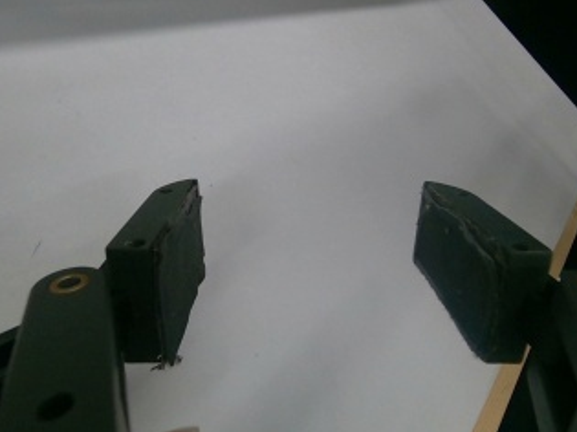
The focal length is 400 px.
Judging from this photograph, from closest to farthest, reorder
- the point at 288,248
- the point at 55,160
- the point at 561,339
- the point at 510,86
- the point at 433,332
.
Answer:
the point at 561,339 → the point at 55,160 → the point at 288,248 → the point at 433,332 → the point at 510,86

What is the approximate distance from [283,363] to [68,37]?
15.9 centimetres

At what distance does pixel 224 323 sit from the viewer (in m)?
0.144

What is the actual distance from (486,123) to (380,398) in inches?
10.70

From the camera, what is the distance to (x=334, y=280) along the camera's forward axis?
0.585 feet

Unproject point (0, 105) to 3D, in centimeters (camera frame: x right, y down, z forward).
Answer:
(-10.1, -3.9, 13.8)

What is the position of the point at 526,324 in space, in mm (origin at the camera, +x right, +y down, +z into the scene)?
(47, 21, 78)

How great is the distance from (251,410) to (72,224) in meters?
0.087

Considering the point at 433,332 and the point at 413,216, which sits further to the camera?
the point at 413,216

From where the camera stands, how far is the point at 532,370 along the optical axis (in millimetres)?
76

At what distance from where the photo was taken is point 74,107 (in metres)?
0.152

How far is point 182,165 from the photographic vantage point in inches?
6.50

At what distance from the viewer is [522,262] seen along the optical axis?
2.90 inches

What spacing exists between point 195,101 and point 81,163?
0.062 meters

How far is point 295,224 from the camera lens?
0.596ft

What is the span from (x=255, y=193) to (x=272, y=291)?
0.046 m

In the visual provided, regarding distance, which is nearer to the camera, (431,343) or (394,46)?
(431,343)

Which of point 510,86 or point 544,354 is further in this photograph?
point 510,86

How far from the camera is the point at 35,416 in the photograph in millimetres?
48

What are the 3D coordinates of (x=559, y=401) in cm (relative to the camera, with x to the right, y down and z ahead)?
(4.6, 3.2, 6.7)

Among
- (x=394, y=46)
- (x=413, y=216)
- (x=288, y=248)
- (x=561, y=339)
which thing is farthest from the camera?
(x=394, y=46)

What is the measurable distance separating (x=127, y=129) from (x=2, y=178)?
0.158ft

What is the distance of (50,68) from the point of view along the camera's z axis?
15.4cm
